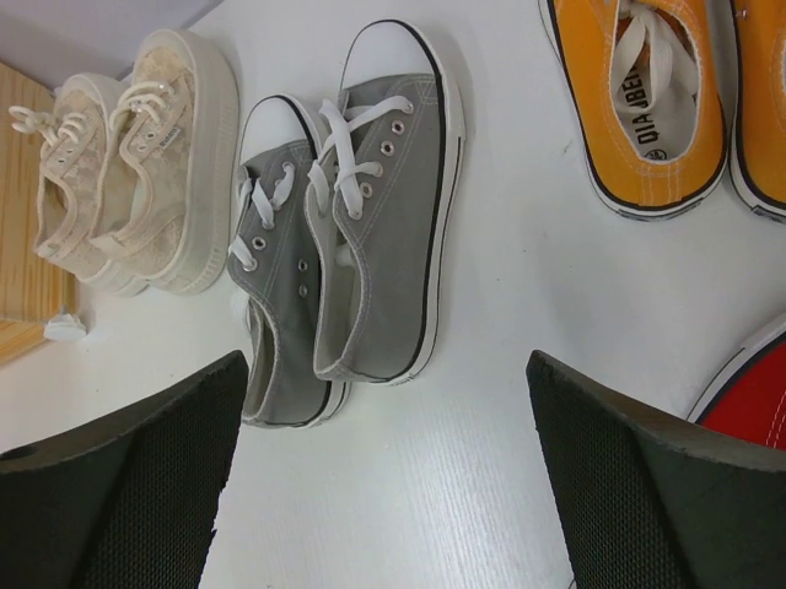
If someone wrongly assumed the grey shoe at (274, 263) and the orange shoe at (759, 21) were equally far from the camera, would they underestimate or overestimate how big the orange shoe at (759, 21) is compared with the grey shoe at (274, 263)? overestimate
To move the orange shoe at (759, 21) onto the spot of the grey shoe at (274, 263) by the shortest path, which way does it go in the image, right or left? left
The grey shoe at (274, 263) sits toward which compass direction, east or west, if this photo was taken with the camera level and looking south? east
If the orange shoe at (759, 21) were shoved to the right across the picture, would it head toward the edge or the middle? the edge
